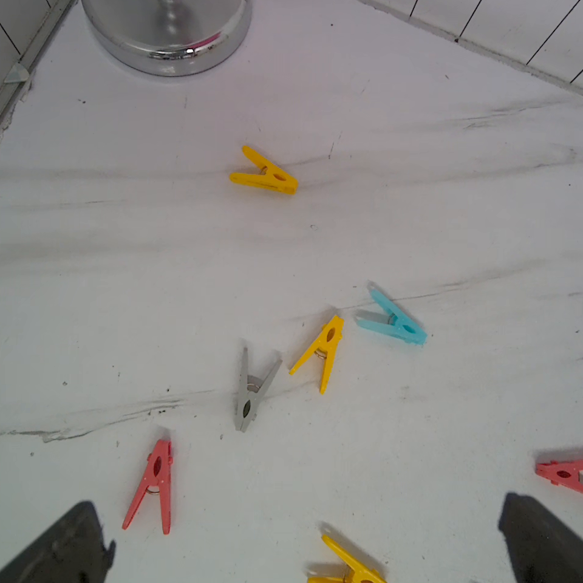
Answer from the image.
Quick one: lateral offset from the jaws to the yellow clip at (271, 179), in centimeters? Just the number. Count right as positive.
-1.5
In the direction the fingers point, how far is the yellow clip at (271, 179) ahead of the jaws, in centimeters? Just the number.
27.9
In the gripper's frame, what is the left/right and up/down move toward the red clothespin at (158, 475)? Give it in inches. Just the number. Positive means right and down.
-3.5, 5.8
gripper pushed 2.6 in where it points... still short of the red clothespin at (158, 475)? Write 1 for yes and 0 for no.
1
